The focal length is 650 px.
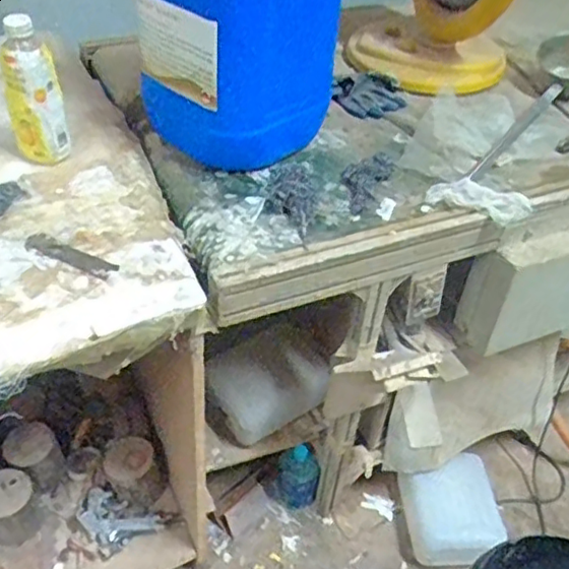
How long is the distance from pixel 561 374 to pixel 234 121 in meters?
1.148

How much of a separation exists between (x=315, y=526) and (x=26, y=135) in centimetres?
105.9

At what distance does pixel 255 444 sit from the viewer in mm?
1407

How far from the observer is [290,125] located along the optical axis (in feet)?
3.551

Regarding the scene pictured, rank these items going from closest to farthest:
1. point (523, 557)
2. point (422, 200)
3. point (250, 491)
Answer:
point (422, 200) → point (523, 557) → point (250, 491)

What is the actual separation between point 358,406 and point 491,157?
0.523m

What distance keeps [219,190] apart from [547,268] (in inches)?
23.09

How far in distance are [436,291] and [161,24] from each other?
24.17 inches

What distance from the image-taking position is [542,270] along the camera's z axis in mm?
1154

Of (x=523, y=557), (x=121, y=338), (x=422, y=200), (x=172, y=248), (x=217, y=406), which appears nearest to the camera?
(x=121, y=338)

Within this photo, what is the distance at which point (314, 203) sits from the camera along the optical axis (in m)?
1.027

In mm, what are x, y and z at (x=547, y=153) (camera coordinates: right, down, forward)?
(476, -236, 1193)

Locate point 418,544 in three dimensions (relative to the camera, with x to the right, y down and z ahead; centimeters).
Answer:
(29.7, 57.7, 144.4)

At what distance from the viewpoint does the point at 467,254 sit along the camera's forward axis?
3.623ft

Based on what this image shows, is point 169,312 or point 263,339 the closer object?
point 169,312

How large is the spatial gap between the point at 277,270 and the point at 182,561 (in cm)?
76.2

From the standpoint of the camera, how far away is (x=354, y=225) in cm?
101.9

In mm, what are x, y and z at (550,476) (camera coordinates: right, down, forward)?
(661, 477, 1626)

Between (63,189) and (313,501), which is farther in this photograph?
(313,501)

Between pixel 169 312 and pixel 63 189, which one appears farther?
pixel 63 189

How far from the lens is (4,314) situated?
80.5 cm

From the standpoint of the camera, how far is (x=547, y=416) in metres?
1.584

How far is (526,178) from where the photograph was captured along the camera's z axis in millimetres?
1164
